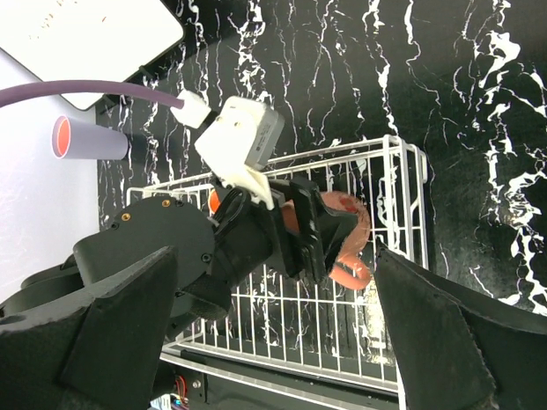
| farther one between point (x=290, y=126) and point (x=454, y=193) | point (x=290, y=126) |
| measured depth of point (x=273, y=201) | 25.2 centimeters |
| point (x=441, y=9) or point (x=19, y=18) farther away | point (x=19, y=18) |
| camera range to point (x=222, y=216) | 26.5 centimeters |
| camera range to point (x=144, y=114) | 73.5 centimeters |
